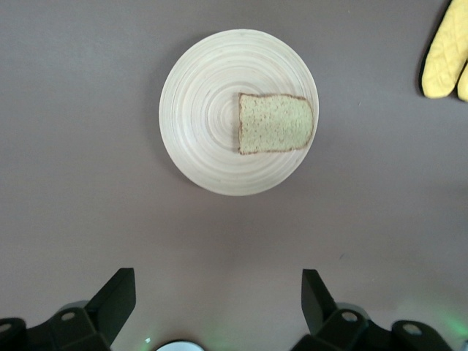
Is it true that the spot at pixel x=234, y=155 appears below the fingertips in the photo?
No.
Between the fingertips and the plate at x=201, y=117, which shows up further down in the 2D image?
In the 2D image, the fingertips appear further down.
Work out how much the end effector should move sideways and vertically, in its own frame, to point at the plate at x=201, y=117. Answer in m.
Move the gripper 0.056 metres left and 0.145 metres up.
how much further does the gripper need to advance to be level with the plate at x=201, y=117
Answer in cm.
38.4 centimetres in the pointing direction.
